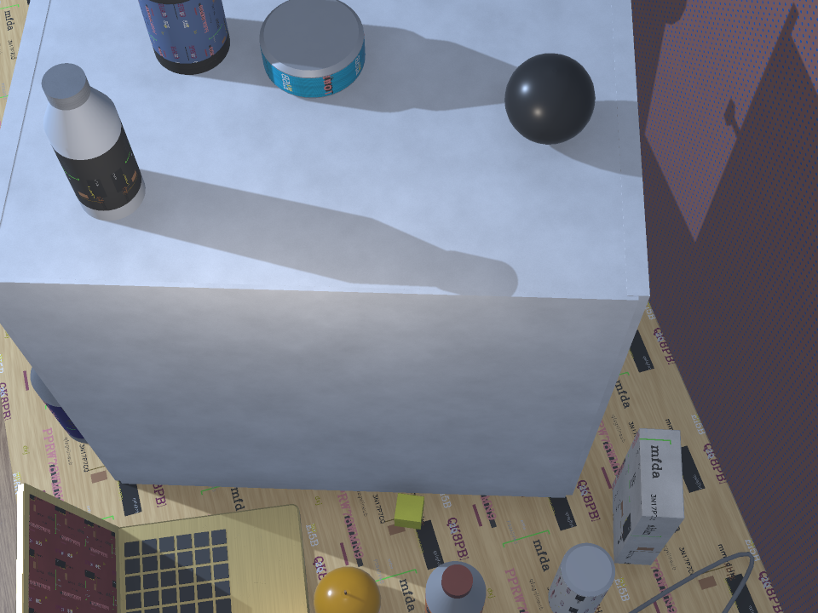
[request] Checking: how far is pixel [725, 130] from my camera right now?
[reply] 54.3 inches.
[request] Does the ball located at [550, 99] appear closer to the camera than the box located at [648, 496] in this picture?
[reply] Yep.
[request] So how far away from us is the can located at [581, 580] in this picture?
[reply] 44.7 inches.
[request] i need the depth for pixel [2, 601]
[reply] 75.0 inches.
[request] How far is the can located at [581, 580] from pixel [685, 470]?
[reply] 9.9 inches.
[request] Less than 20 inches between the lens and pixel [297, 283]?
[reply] Nope.
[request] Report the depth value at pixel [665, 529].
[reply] 45.3 inches.
